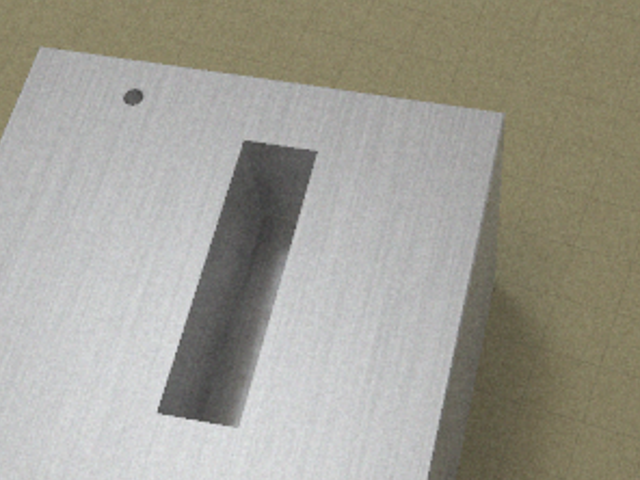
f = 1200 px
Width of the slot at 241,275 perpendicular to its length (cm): 1.8
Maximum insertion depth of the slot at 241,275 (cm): 3.3
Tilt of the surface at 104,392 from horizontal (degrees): 0
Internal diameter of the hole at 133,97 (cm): 0.5
